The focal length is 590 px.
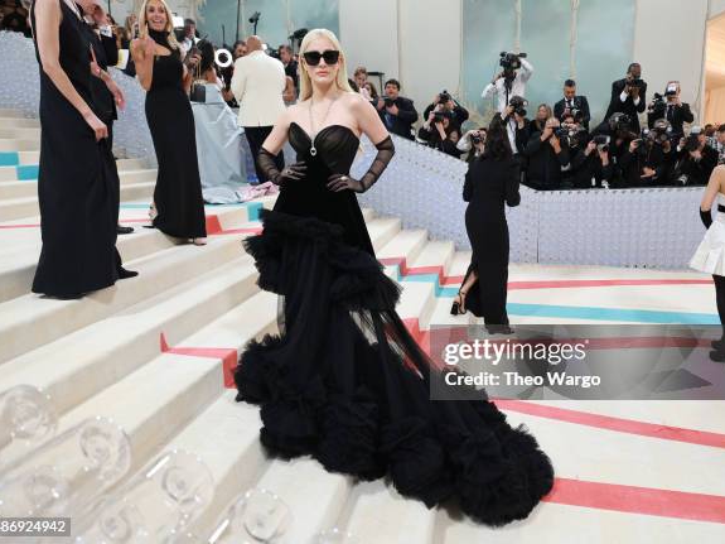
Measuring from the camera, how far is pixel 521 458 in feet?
7.30

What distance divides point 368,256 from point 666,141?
18.5ft

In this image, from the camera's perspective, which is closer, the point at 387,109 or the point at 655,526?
the point at 655,526

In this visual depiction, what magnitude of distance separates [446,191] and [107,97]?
14.2 ft

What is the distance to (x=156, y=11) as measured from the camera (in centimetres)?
337

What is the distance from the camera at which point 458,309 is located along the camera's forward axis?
4.33m

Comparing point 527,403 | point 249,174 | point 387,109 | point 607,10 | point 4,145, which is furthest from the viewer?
point 607,10

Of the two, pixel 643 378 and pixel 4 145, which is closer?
pixel 643 378

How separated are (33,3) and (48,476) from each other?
2148mm

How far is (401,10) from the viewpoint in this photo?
10.7 metres

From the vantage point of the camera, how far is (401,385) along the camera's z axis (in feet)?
7.22

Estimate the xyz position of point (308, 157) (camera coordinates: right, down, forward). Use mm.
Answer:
(-219, -464, 2376)

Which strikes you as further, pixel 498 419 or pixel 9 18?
pixel 9 18

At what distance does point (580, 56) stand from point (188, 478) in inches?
419

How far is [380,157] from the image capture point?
2.62 metres

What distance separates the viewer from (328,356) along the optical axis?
7.39 ft

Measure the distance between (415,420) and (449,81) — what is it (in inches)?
379

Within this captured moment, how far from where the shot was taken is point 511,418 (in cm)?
301

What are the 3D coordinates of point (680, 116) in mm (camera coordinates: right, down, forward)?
(3945, -1925, 7310)

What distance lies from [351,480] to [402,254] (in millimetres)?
3441

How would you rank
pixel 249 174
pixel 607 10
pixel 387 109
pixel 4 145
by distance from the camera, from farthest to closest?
pixel 607 10 → pixel 387 109 → pixel 249 174 → pixel 4 145

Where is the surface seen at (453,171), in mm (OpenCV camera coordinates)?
(1026, -1141, 6652)

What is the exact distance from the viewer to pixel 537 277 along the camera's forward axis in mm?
6037
